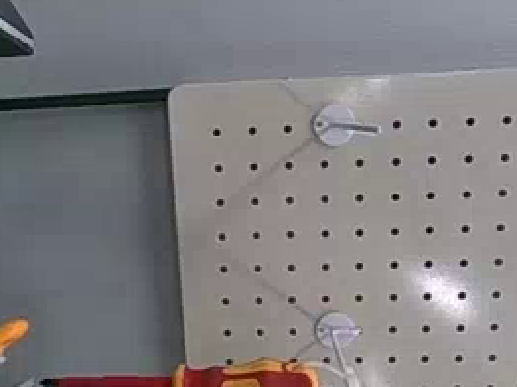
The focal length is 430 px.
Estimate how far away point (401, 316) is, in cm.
37.0
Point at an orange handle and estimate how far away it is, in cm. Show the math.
Pixel: (267, 384)
Endpoints: (172, 385), (316, 385)
Apparent size = 316 − 172 = 144 px
Physical size ≈ 9.9 cm
Depth = focal length × physical size / apparent size = 430 × 9.9 / 144 = 29.6 cm
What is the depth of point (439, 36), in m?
0.353
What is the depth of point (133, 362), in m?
0.425
